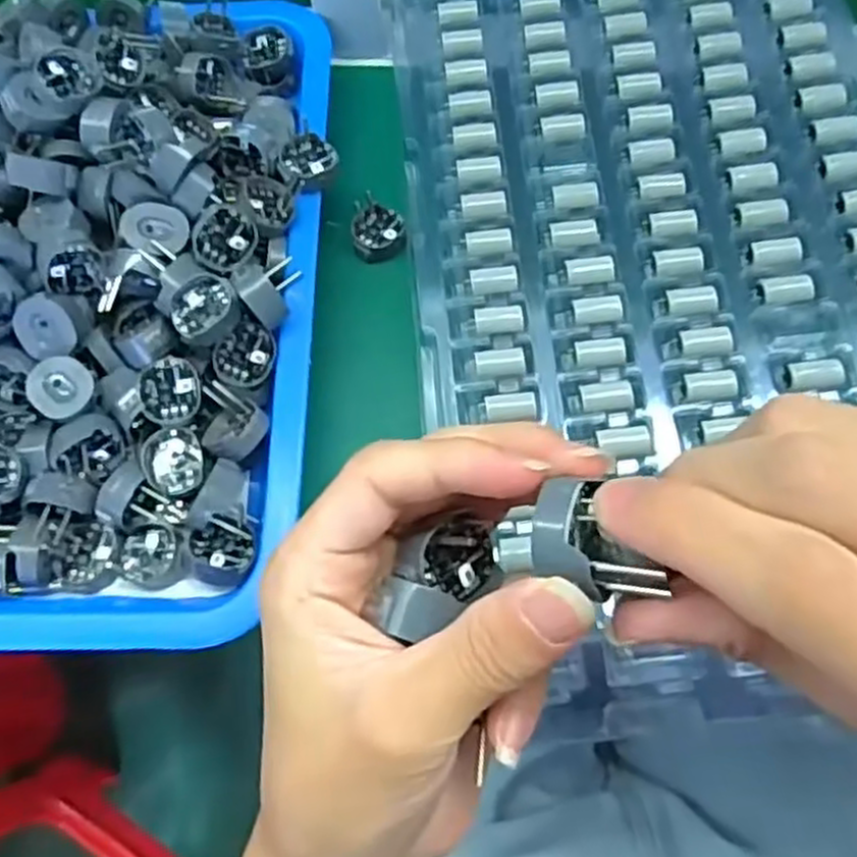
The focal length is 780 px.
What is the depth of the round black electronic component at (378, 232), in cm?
39.5
